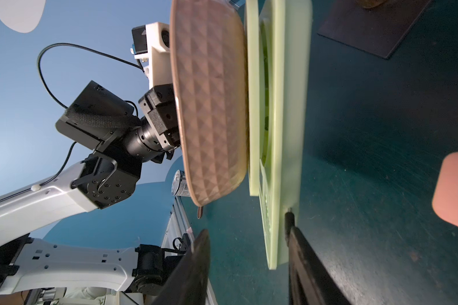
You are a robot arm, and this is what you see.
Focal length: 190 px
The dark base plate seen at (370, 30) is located 29.0 cm from the end effector's fingertips.
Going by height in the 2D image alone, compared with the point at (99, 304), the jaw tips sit higher.
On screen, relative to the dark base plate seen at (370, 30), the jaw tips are lower.
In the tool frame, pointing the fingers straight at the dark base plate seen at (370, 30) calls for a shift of 16.3 cm to the right and 8.6 cm up.
